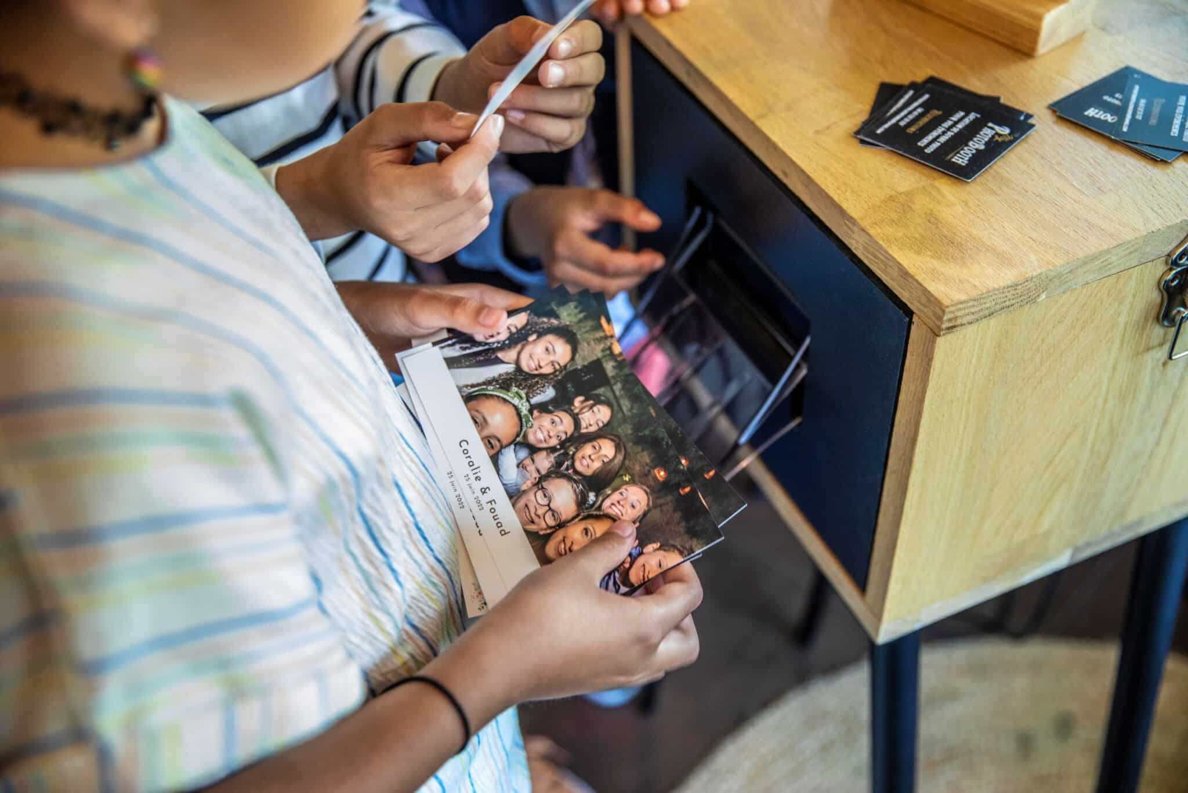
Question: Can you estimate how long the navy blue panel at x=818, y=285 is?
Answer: Approximately 363 millimeters.

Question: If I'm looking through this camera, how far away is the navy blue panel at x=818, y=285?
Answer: Approximately 724 millimeters.

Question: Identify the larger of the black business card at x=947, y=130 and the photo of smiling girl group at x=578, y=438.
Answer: The photo of smiling girl group.

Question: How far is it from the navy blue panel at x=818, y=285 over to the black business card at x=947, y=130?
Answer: Approximately 114 millimeters.

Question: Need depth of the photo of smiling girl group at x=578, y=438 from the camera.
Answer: Approximately 703 millimeters.

